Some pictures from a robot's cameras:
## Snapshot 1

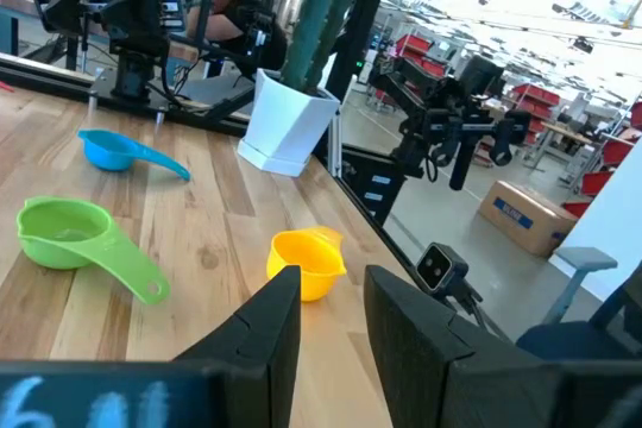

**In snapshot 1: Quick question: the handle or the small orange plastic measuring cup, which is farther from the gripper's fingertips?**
the small orange plastic measuring cup

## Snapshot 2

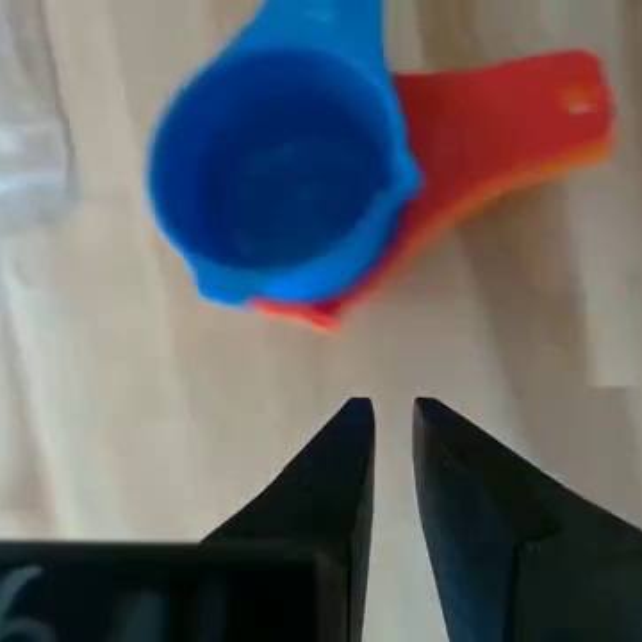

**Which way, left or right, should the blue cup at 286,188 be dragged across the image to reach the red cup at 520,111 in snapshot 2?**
right

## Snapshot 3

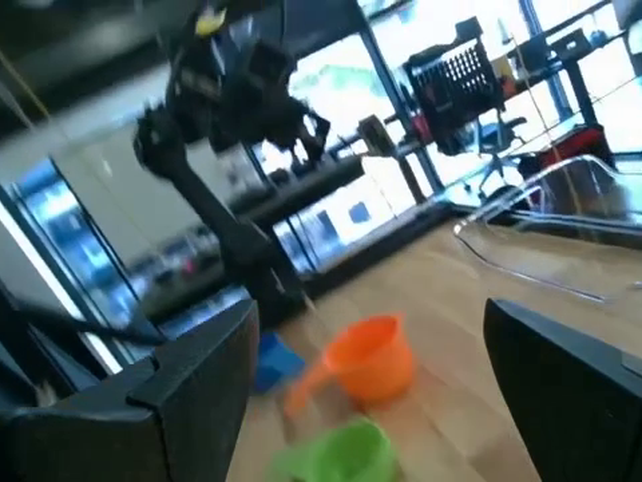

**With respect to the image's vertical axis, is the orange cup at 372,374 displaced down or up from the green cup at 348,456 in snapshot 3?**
up

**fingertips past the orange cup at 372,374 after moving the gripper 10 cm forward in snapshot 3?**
no

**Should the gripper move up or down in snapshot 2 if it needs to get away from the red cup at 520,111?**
down

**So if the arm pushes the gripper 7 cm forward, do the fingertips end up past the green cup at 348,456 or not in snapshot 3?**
no

